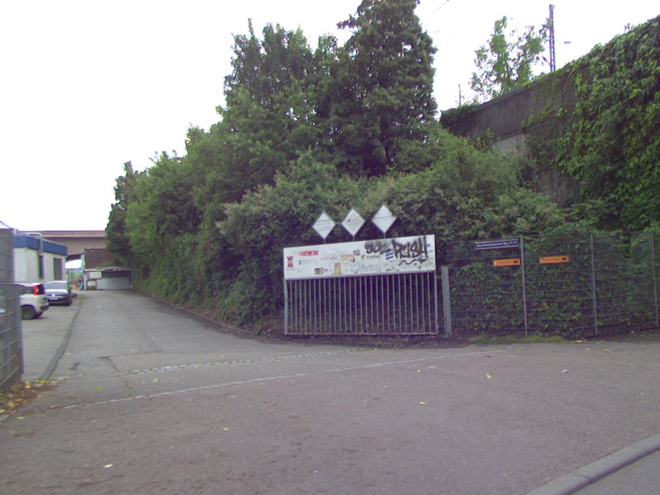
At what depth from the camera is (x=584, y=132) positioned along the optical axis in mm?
17106

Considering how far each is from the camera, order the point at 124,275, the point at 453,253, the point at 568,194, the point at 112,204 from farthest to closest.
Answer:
the point at 124,275, the point at 112,204, the point at 568,194, the point at 453,253

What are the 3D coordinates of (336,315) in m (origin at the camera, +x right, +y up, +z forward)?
(0.18, -1.82, 15.03)

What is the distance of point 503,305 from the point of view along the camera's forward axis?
1266 centimetres

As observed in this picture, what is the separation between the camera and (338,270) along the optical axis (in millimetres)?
14662

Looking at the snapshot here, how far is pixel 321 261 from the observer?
14.9m

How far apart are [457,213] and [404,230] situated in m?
1.40

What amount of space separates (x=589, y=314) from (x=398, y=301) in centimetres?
472

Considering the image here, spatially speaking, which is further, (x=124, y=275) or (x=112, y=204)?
(x=124, y=275)

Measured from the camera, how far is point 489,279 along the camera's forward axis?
1282 centimetres

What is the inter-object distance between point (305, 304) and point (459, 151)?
6.06 meters

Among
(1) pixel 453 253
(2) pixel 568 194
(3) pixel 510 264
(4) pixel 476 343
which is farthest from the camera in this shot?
(2) pixel 568 194

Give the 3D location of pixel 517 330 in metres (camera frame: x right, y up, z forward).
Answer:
(4.25, -1.83, 12.45)

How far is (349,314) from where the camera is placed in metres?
15.1

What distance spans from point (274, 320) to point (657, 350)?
10.3m

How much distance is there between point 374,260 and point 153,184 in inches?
676

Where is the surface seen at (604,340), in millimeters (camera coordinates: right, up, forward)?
(5691, -1858, 11397)

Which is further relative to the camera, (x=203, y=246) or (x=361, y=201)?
(x=203, y=246)

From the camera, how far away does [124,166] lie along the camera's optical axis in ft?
178

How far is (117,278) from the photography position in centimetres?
6448

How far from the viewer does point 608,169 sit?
1591 cm

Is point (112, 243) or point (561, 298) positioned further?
point (112, 243)

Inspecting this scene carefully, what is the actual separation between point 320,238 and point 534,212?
5.75m
